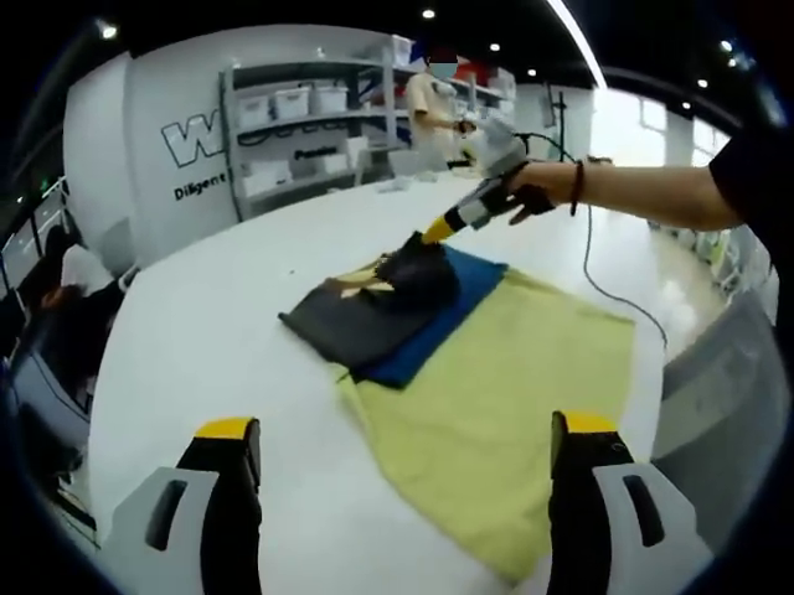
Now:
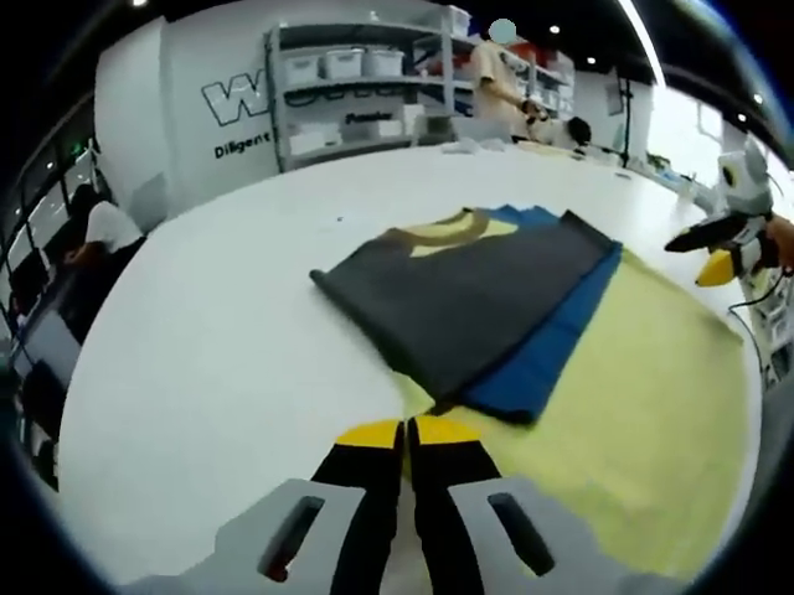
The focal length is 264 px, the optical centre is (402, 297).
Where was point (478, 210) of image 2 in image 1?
[393, 254]
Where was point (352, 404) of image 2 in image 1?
[308, 385]
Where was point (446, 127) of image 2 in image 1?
[386, 160]
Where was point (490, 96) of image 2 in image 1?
[425, 125]
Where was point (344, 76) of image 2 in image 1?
[292, 115]
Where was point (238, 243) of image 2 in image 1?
[219, 293]
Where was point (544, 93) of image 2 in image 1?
[484, 111]
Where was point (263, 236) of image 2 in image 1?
[237, 286]
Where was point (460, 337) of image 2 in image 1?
[365, 344]
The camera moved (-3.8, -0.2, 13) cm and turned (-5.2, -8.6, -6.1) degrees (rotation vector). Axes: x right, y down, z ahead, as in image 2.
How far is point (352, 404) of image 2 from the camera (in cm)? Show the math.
Match in image 1: (308, 385)
Lens distortion: too large to triangulate
Estimated depth ≈ 13.7 cm
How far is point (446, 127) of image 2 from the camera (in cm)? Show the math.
Match in image 1: (386, 160)
Lens distortion: too large to triangulate
Estimated depth ≈ 168.2 cm
